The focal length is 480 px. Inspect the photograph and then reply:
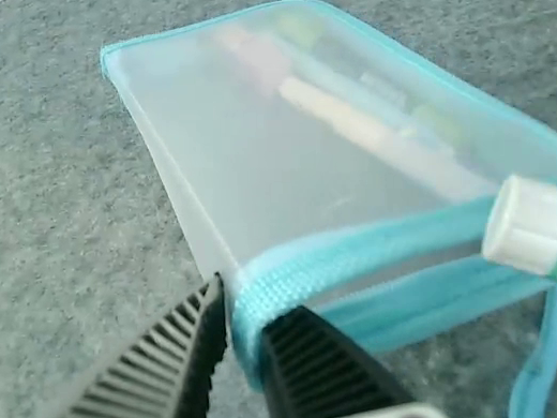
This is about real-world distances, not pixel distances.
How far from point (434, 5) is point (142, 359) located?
0.777 feet

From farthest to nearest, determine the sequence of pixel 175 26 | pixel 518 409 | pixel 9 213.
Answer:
pixel 175 26 > pixel 9 213 > pixel 518 409

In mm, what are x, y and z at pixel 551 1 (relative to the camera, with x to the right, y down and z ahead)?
(134, -102, 238)

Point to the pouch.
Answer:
(292, 163)

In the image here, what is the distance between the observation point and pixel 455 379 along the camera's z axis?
16.2 cm

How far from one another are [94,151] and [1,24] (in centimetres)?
16.2

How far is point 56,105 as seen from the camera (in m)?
0.281

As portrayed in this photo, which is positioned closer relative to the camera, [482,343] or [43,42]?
[482,343]

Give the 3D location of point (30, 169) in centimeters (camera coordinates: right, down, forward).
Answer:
(-13.2, -2.1, 25.8)

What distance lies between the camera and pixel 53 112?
0.279 m

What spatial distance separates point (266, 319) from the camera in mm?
108

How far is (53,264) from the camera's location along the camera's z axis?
0.223 meters

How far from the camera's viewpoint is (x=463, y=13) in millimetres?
248

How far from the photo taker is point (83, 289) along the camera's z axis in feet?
0.697

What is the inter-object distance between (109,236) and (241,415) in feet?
0.339

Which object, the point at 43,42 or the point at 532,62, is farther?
the point at 43,42

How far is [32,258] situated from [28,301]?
22 mm

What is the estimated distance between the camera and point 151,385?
0.086 m
